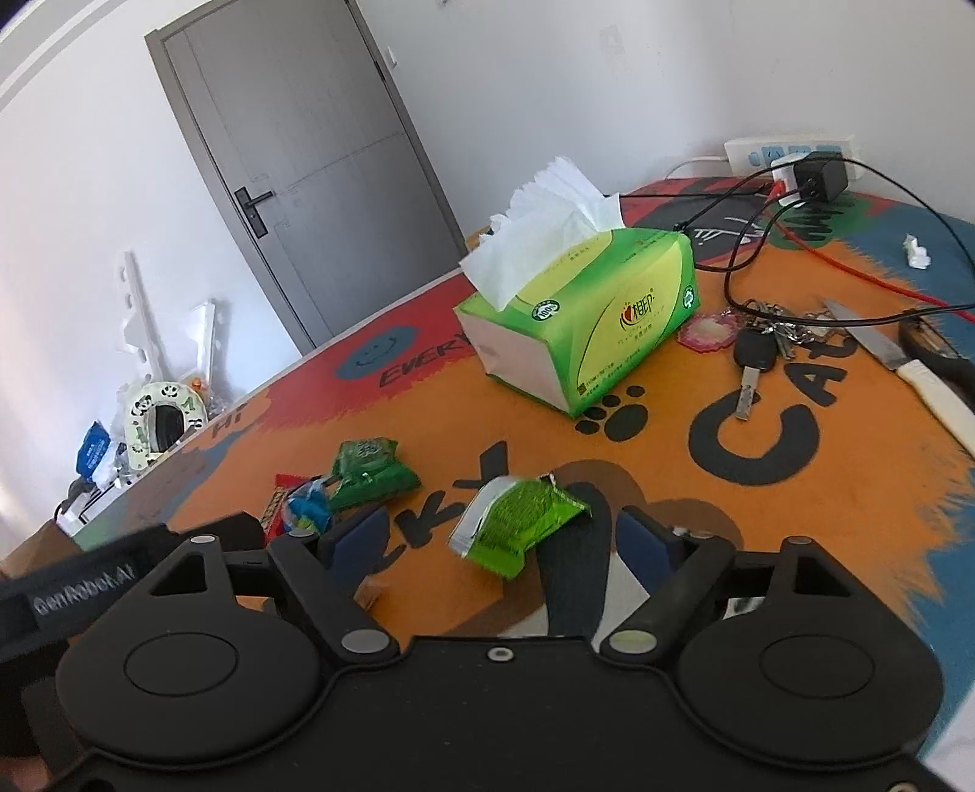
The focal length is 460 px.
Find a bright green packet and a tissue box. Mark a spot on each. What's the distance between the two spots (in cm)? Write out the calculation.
Bright green packet: at (518, 518), depth ≈ 18.1 cm
Tissue box: at (610, 317), depth ≈ 23.8 cm
Offset in the image plane ≈ 10.6 cm
Depth offset = 23.8 − 18.1 = 5.7 cm
Distance = √(offset in the image plane² + depth offset²) = √(10.6² + 5.7²) = 12.0 cm
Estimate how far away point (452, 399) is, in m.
0.322
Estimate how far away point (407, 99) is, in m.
1.509
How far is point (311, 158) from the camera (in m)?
1.532
